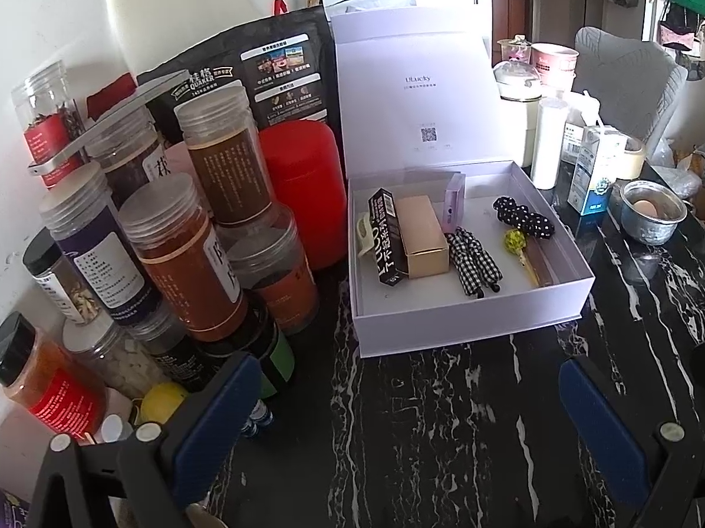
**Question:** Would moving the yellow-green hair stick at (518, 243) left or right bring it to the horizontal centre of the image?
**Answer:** left

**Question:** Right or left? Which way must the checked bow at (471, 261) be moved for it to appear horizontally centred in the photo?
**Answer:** left

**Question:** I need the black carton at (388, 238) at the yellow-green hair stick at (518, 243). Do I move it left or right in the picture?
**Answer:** right

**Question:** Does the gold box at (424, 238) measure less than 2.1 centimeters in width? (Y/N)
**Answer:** N

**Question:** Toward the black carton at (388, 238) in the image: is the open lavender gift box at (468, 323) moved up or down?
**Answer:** up

